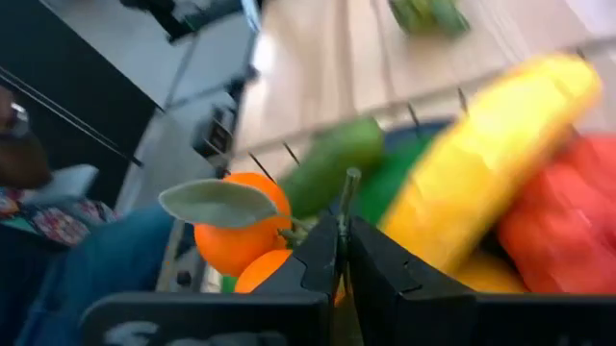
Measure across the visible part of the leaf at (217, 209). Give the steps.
Real size ≈ 1.7 cm
Opposite edges: (215, 226), (221, 180)
Apparent size = √((221 - 215)² + (226 - 180)²) = 46 px
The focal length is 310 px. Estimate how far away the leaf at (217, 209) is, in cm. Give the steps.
Depth = focal length · real size / apparent size = 310 · 1.7 / 46 = 11.5 cm
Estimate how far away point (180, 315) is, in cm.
3.5
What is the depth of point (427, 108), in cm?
33.0
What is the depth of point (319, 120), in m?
0.394
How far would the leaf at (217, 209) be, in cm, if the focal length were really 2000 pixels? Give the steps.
Depth = focal length · real size / apparent size = 2000 · 1.7 / 46 = 73.9 cm
